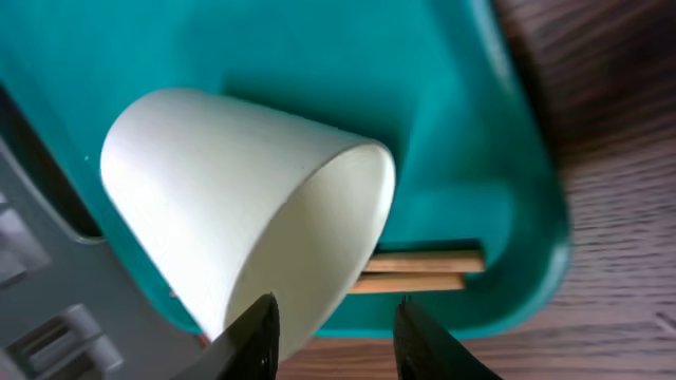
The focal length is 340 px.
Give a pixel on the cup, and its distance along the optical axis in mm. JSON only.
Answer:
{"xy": [232, 201], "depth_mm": 86}

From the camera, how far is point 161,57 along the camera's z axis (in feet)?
0.548

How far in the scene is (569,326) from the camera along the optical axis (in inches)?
4.73

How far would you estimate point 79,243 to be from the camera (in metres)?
0.265

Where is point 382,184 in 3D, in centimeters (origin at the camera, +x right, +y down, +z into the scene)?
(1.7, -0.1, 12.0)

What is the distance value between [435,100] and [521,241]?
0.052m

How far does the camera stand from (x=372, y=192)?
124 mm

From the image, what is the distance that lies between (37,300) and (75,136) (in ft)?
0.396

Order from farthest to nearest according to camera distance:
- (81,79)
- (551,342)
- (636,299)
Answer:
(81,79) > (551,342) > (636,299)

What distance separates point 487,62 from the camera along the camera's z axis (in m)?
0.087

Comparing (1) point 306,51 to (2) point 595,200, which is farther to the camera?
(1) point 306,51

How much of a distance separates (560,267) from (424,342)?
54 mm

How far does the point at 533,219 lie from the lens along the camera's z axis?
102 millimetres

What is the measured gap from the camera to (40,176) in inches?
10.11

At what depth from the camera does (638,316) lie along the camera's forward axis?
4.19 inches

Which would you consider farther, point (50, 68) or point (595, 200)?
point (50, 68)

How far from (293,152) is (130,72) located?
0.487 feet

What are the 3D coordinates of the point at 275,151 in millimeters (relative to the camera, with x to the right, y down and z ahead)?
(-16, -10, 91)
